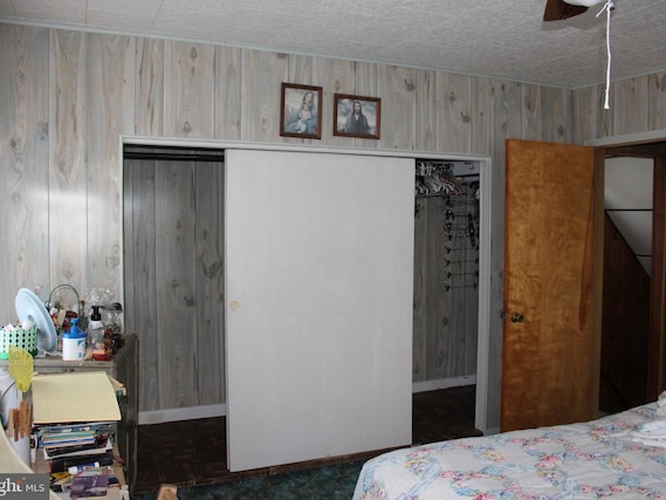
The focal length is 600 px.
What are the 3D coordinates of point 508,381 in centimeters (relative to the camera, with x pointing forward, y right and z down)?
(399, 116, 87)

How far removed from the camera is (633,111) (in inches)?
159

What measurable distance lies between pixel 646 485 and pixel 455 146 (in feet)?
8.16

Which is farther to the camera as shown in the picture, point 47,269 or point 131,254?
point 131,254

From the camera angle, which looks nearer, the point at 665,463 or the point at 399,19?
the point at 665,463

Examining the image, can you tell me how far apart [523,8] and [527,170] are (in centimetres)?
135

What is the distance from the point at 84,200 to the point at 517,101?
2.94m

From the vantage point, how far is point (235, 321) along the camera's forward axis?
11.8ft

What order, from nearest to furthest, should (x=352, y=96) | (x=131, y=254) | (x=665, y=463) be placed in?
(x=665, y=463) < (x=352, y=96) < (x=131, y=254)

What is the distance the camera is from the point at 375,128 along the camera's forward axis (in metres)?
3.83

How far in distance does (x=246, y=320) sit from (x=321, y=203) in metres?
0.85

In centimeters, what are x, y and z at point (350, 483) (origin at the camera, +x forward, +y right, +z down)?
(352, 10, 136)

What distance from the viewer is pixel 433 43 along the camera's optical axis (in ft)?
11.2

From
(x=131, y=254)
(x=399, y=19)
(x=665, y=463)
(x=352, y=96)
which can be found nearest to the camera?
(x=665, y=463)

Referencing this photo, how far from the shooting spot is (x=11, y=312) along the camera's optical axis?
10.3 ft

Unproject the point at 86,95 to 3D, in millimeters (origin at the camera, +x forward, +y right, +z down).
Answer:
(3229, -1311, -820)

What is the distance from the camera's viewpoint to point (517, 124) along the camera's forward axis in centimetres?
428

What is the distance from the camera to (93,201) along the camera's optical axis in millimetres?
3268

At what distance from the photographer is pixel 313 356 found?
3790 mm

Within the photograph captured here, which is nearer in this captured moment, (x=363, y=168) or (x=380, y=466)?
(x=380, y=466)

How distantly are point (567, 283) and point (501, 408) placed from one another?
38.6 inches

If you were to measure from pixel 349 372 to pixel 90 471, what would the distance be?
2.34 metres

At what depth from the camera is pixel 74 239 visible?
10.6ft
